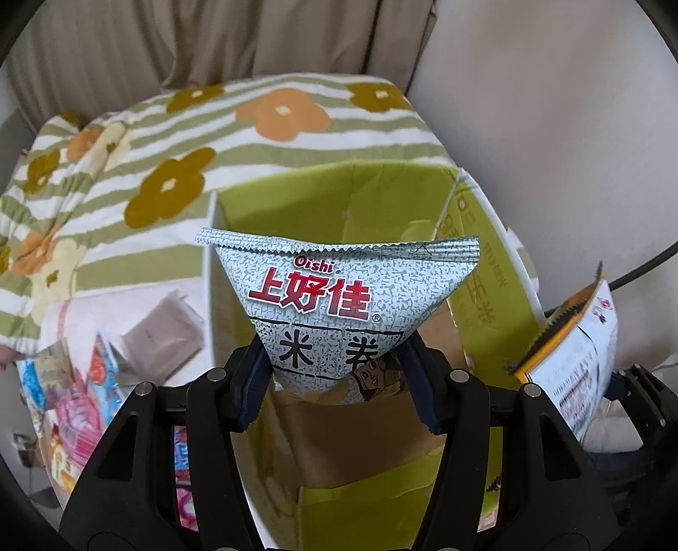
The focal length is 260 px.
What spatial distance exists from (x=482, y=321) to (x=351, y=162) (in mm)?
206

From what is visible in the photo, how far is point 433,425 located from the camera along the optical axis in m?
0.062

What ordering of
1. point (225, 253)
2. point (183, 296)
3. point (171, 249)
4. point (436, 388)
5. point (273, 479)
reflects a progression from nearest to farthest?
point (436, 388)
point (225, 253)
point (273, 479)
point (183, 296)
point (171, 249)

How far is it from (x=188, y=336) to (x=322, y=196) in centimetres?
20.1

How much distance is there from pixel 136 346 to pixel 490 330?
0.373 metres

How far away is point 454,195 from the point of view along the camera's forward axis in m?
0.255

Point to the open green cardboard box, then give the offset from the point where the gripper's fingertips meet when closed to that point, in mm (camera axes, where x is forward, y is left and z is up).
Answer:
[292,203], offset (99, 42, 86)

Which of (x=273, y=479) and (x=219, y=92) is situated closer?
(x=273, y=479)

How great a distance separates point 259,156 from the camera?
587 millimetres

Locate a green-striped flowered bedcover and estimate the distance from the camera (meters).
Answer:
(169, 139), 0.658 meters

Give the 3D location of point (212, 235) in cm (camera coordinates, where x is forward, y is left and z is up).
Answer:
(10.8, 5.7, 1.1)

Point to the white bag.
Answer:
(580, 338)

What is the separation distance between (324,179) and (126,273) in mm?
483

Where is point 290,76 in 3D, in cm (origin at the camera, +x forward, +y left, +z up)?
(83.2, 19.2, 72.5)

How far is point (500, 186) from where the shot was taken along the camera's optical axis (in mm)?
729

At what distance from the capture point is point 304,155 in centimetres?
64.6

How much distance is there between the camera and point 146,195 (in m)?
0.543

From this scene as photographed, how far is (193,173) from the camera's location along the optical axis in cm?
55.7

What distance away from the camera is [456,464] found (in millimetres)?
40

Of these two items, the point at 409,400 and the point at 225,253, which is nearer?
the point at 225,253

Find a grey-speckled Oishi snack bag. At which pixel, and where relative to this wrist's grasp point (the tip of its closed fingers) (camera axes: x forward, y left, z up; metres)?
[334, 297], offset (-0.042, 0.001, 0.022)
